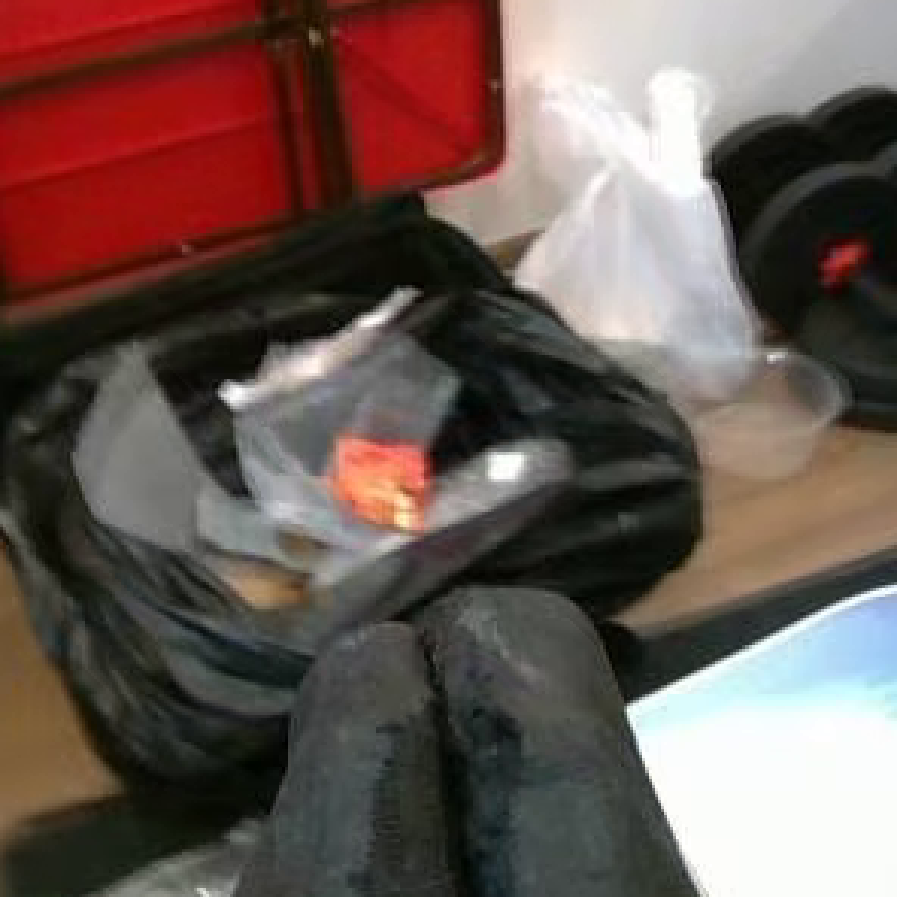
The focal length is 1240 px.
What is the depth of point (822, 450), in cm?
123.2
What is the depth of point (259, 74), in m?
1.251
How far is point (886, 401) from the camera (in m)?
1.216
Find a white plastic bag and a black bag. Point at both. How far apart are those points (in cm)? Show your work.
White plastic bag: at (637, 262), depth ≈ 131.5 cm
Black bag: at (180, 671), depth ≈ 75.3 cm
Gap across the image ≈ 52.2 cm
Depth gap = 131.5 - 75.3 = 56.2 cm
Straight-line distance = sqrt(gap across the image^2 + depth gap^2) = sqrt(52.2^2 + 56.2^2) = 76.7 cm
